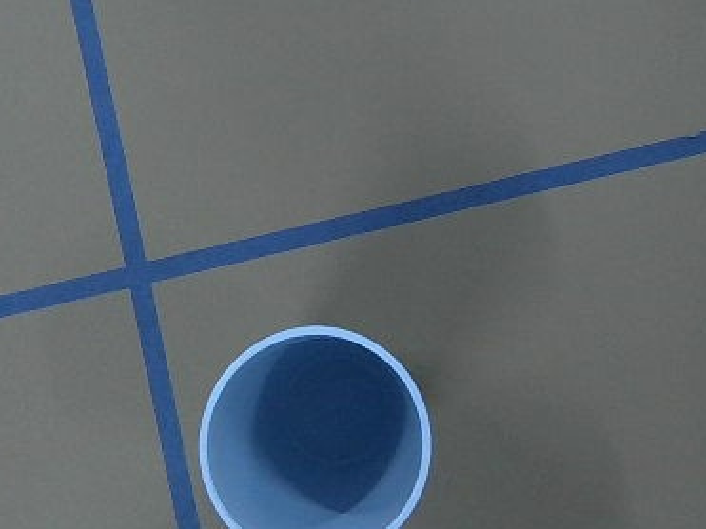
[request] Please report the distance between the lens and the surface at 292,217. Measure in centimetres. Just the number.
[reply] 41.6
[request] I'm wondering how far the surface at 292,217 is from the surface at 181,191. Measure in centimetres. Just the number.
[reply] 5.4
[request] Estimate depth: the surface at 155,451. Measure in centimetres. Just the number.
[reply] 41.7
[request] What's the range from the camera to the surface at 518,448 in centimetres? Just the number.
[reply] 40.9
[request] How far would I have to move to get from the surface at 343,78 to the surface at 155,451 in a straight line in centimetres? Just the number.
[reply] 19.4
